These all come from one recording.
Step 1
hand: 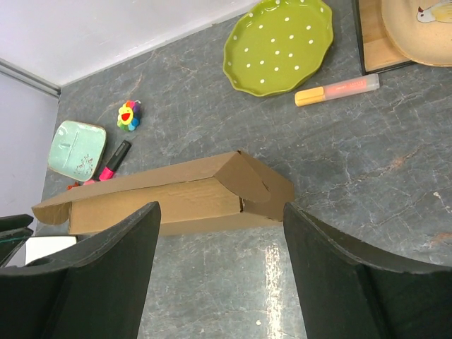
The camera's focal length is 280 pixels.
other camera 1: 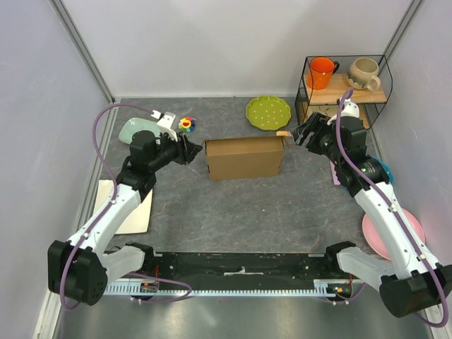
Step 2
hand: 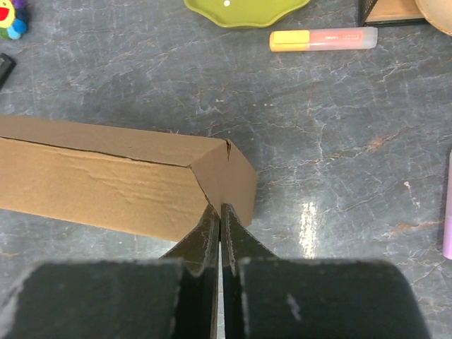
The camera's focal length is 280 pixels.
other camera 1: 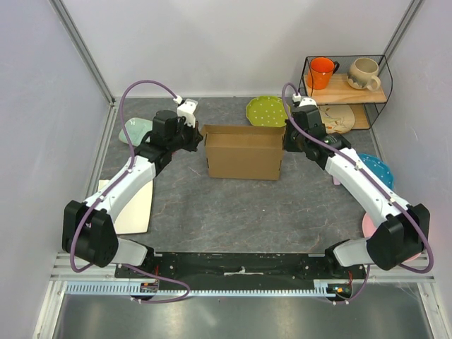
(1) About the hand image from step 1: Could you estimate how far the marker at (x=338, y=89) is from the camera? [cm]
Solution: 40.2 cm
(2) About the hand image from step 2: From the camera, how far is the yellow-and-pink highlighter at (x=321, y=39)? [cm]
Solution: 31.1 cm
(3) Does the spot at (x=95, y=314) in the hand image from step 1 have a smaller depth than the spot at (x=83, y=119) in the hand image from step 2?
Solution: yep
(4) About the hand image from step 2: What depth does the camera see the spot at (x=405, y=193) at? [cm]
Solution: 30.9 cm
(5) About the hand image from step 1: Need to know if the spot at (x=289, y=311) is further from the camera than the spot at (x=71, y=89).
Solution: nope
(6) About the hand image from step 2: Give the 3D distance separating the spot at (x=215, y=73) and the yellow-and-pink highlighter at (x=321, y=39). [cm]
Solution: 13.1 cm
